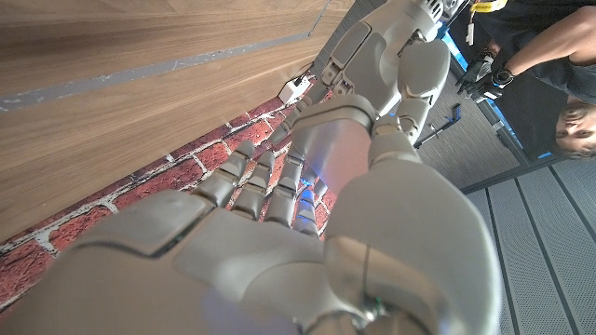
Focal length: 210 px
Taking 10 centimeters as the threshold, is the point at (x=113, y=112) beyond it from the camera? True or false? True
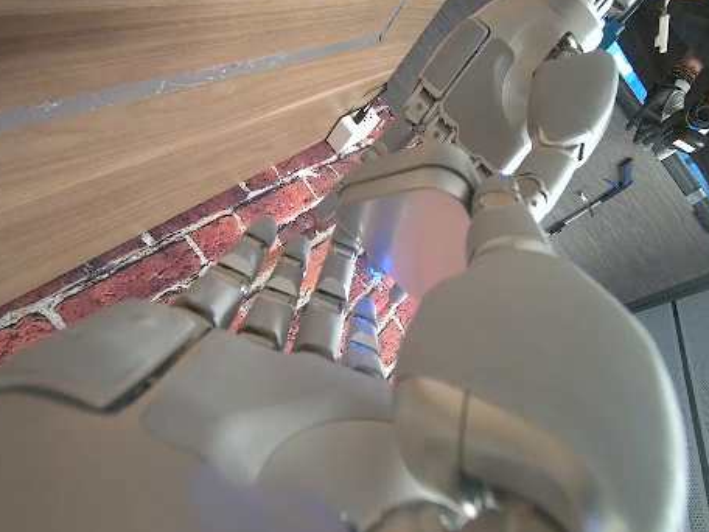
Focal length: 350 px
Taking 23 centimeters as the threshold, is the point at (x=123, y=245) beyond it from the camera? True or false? True
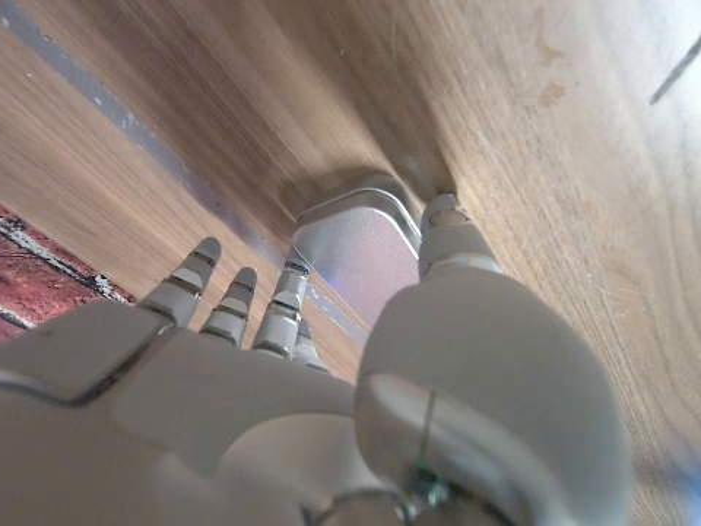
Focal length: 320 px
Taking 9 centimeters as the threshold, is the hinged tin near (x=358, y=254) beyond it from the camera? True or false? True
